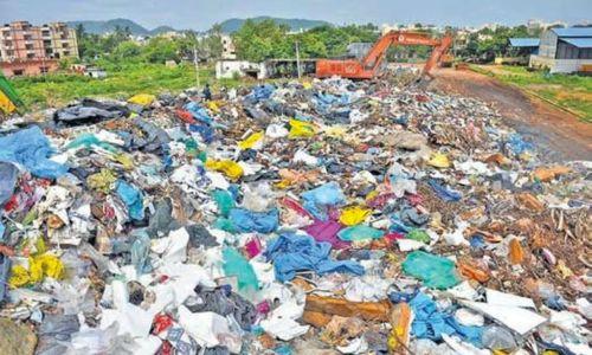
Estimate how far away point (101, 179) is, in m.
6.38
